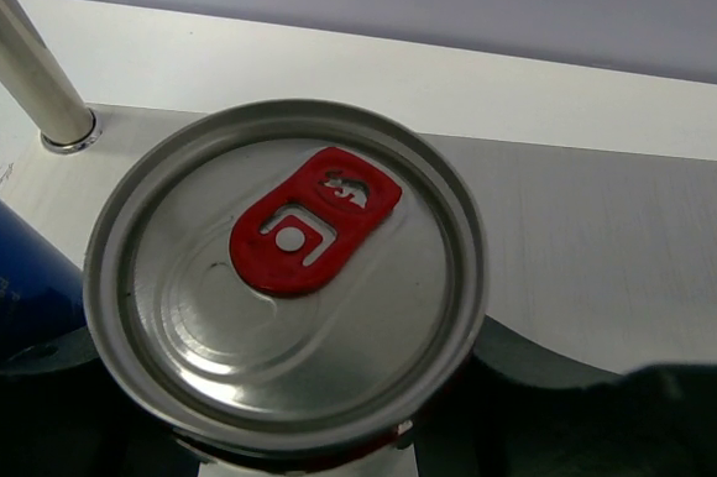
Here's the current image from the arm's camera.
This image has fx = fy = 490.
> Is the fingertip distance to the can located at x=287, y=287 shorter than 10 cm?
yes
